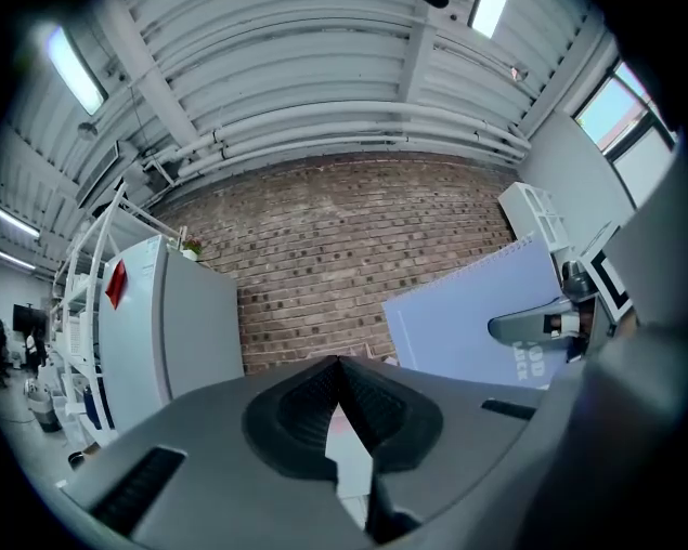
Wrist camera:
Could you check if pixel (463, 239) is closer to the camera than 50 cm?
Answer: no
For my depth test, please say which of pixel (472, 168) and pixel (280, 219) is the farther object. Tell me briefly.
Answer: Of pixel (472, 168) and pixel (280, 219), the more distant from the viewpoint is pixel (472, 168).
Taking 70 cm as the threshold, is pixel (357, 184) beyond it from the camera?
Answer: yes
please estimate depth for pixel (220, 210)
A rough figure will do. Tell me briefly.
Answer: From the lens, pixel (220, 210) is about 108 cm away.
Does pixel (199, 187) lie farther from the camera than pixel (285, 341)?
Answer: yes
